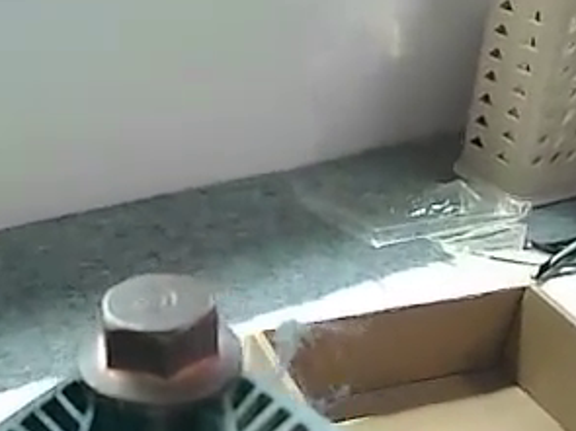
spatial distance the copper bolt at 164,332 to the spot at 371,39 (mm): 536
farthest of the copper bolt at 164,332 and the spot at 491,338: spot at 491,338
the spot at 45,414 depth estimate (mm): 116
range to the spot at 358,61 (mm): 625
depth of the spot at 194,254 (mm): 517
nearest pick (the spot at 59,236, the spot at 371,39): spot at 59,236
